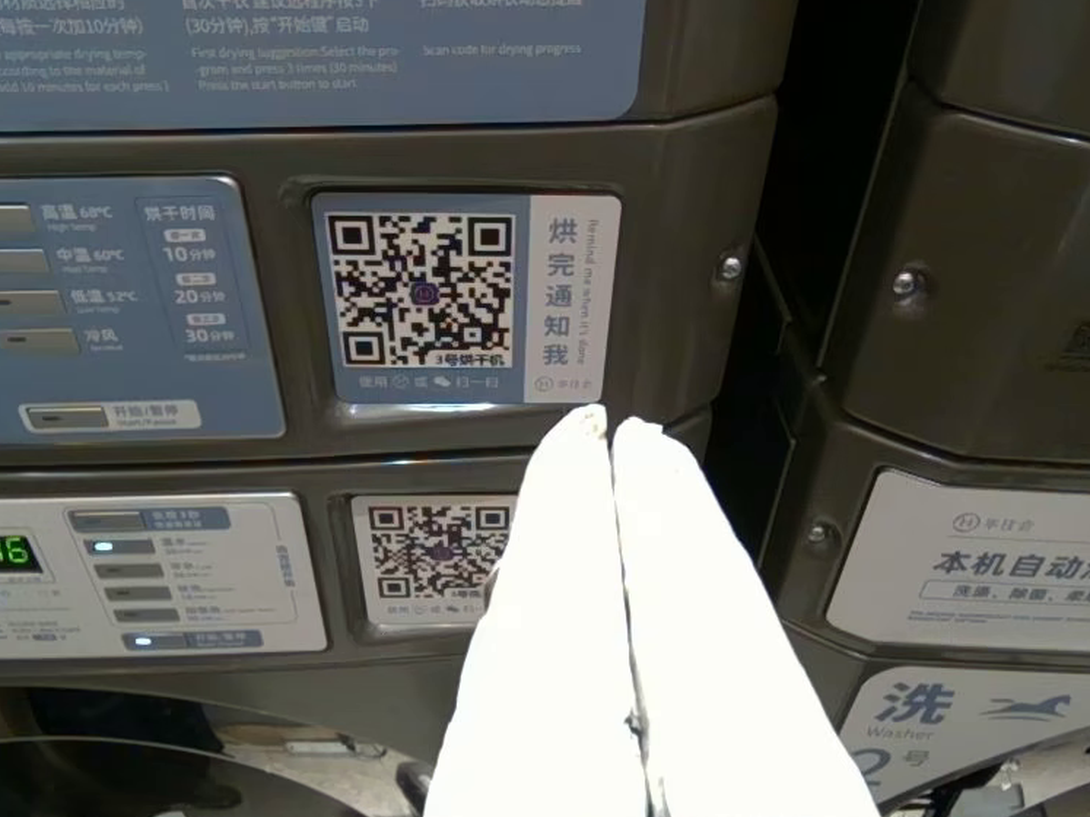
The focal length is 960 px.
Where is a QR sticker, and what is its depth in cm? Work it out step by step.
Pixel: (420, 264)
Opposite edges: (334, 289), (515, 289)
Size in the image = 515 - 334 = 181 px
Physical size ~ 6.2 cm
Depth = focal length * physical size / size in the image = 960 * 6.2 / 181 = 32.9 cm
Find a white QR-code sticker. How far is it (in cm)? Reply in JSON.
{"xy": [434, 539], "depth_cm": 41.9}
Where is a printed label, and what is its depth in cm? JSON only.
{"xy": [984, 568], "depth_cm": 43.1}
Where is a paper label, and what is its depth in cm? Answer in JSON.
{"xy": [938, 721], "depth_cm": 51.7}
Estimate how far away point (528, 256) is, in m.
0.321
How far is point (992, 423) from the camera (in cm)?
37.1
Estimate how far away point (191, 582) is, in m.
0.419
